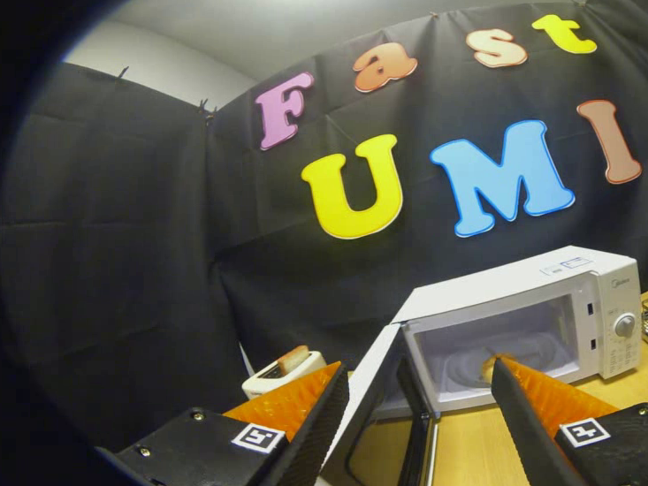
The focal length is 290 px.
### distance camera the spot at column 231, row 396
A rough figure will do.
Roughly 31 in

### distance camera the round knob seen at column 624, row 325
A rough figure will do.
Roughly 9 in

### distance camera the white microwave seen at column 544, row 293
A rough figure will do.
Roughly 12 in

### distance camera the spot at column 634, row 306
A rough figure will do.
Roughly 9 in

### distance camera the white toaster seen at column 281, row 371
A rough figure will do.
Roughly 20 in

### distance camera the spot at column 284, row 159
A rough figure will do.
Roughly 38 in

